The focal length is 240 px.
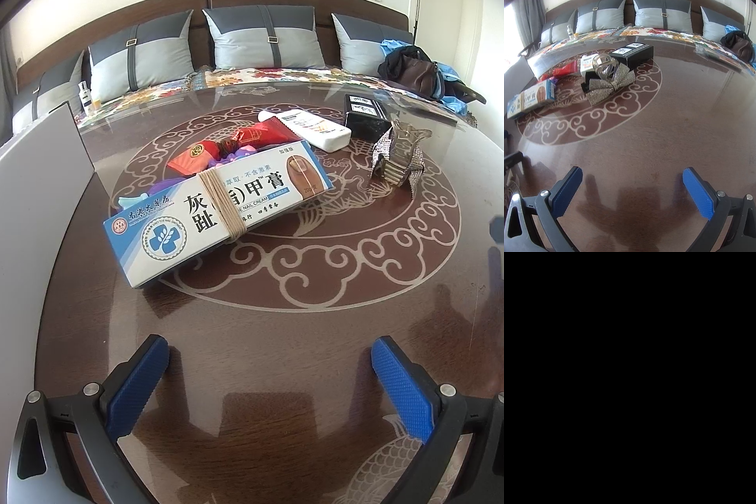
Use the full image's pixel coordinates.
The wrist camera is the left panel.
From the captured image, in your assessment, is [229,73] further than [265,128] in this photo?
Yes

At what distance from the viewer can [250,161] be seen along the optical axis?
141 mm

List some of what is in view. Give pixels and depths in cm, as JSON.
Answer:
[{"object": "silver rhinestone bow hair clip", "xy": [398, 157], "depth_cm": 17.6}, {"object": "white plastic tube", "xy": [309, 127], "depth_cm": 22.9}, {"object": "red foil packet", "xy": [235, 147], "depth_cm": 19.7}]

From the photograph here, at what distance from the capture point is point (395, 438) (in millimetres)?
74

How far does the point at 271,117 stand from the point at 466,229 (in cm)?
23.9

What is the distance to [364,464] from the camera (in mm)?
69

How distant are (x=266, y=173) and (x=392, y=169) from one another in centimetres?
12.4

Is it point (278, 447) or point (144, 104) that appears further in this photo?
point (144, 104)

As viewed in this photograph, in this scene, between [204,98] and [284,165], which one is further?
[204,98]

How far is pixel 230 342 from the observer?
114 mm

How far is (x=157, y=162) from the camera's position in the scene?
0.754ft

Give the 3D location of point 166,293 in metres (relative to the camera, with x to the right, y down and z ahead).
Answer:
(-0.050, 0.023, 0.134)

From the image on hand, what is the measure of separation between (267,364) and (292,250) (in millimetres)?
70

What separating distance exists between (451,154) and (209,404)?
413 mm

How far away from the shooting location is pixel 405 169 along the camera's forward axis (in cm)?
17.2

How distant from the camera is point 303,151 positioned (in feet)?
0.502

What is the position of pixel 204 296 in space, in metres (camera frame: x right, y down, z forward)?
(-0.026, 0.024, 0.131)

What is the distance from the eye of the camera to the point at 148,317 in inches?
4.89
